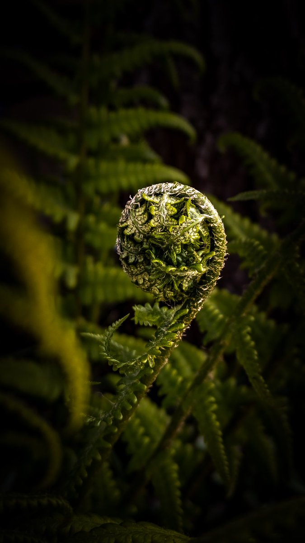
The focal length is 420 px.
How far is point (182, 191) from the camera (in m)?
0.133
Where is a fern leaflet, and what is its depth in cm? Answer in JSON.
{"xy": [211, 428], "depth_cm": 18.3}
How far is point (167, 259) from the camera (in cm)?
13.1
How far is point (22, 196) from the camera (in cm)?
25.0
